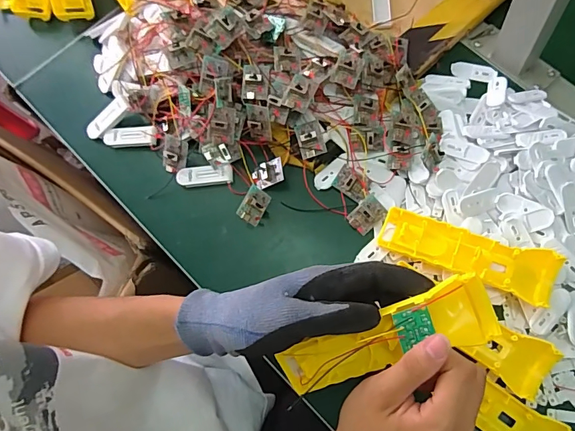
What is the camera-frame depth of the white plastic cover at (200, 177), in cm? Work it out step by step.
Edges: (175, 179), (233, 173)
Real size across the line of sight ≈ 6.3 cm
Size in the image = √((233 − 175)² + (179 − 173)²) = 58 px
Focal length ≈ 420 px
Depth = focal length × real size ÷ size in the image = 420 × 6.3 ÷ 58 = 45.6 cm
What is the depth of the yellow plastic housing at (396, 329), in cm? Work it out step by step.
Edges: (292, 387), (490, 300)
Real size across the line of sight ≈ 15.3 cm
Size in the image = √((490 − 292)² + (387 − 300)²) = 216 px
Depth = focal length × real size ÷ size in the image = 420 × 15.3 ÷ 216 = 29.8 cm
